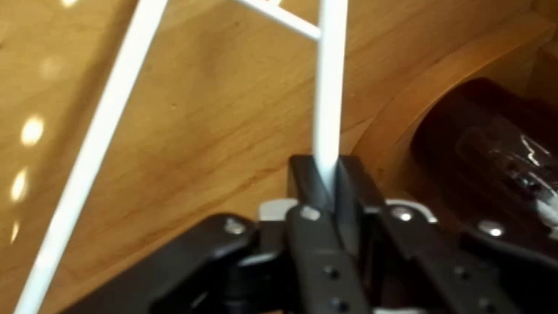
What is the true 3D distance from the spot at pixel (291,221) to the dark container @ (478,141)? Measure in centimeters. 14.3
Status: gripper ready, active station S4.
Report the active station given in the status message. The active station is S4.
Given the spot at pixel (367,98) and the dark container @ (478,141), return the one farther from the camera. spot at pixel (367,98)
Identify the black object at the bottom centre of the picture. It is a black mechanical gripper with metal screws.
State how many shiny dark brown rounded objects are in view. There is one shiny dark brown rounded object.
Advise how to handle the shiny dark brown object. Grip gently and avoid knocking it.
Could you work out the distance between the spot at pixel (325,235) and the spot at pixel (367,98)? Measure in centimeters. 17.5
